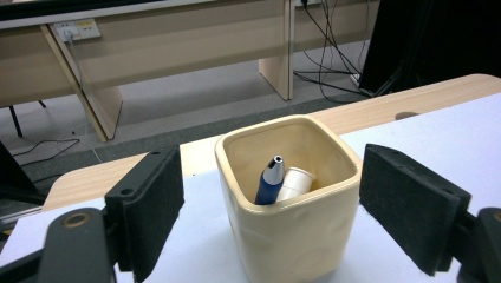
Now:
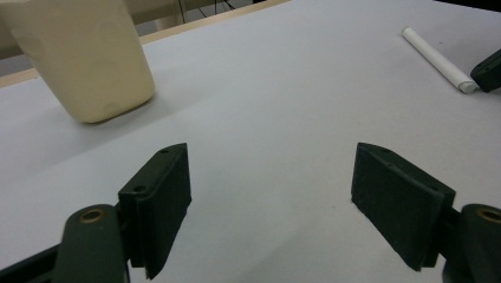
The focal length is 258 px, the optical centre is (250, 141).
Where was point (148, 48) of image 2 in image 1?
hidden
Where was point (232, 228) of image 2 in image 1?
out of view
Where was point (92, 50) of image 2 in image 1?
[312, 242]
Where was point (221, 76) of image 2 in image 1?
hidden
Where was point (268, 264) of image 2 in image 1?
out of view
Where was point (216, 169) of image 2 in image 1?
out of view
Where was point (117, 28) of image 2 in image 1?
[346, 219]
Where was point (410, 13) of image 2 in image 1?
out of view
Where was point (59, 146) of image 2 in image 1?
out of view
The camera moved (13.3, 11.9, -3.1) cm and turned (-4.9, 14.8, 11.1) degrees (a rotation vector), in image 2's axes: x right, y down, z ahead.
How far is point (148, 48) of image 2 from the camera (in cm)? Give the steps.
In image 1: hidden, so can't triangulate
Depth by eye ≈ 37.1 cm
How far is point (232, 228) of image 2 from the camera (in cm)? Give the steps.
In image 1: out of view, so can't triangulate
Depth by eye ≈ 16.2 cm
